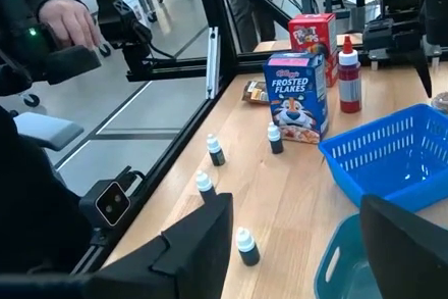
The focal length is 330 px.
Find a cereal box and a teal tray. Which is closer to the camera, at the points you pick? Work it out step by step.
Cereal box: at (294, 71), depth ≈ 42.8 cm
Teal tray: at (348, 297), depth ≈ 29.3 cm
Depths: 29.3 < 42.8
Closer to the camera: teal tray
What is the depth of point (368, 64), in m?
0.655
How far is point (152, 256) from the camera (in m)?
0.065
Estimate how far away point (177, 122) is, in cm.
235.6
